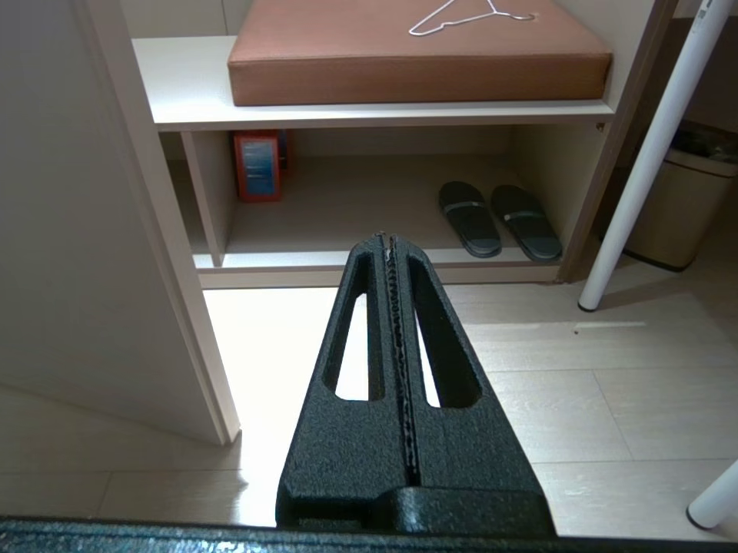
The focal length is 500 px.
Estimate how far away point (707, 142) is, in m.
1.01
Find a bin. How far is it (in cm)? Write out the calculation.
Position in the image: (709, 152)
Opposite edges: (660, 265), (721, 129)
Size in the image = √((721 − 660)² + (265 − 129)²) = 149 px
True size ≈ 31.3 cm
Depth = focal length × true size / size in the image = 500 × 31.3 / 149 = 105.0 cm
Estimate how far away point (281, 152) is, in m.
1.33
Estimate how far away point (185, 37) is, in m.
1.19
